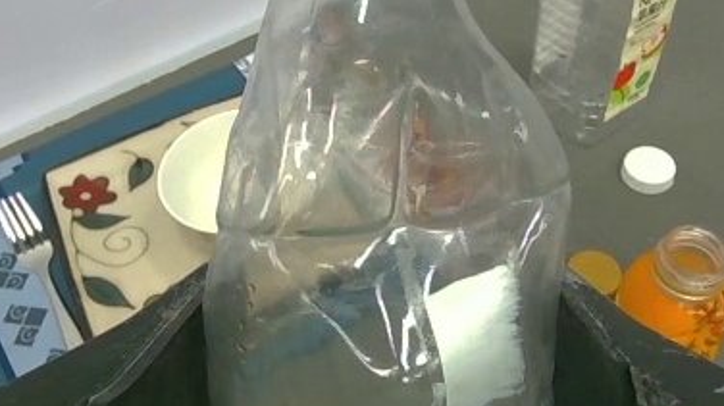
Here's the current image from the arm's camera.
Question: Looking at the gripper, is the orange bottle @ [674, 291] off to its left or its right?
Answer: right

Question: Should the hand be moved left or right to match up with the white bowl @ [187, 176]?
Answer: left

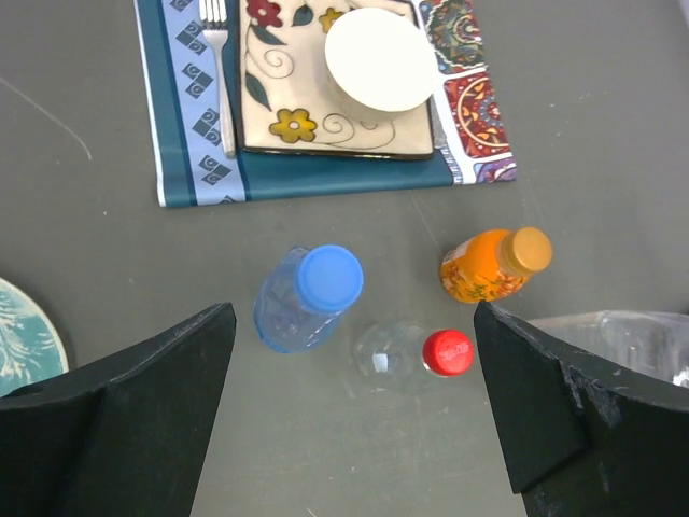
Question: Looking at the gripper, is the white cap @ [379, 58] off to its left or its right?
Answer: right

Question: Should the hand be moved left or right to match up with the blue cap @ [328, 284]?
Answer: left

